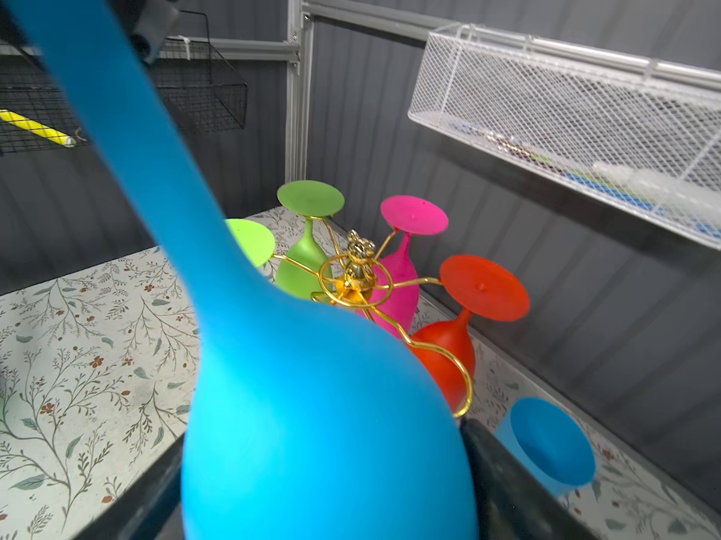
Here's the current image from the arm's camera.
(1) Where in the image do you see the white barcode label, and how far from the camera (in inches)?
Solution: This photo doesn't show any white barcode label.
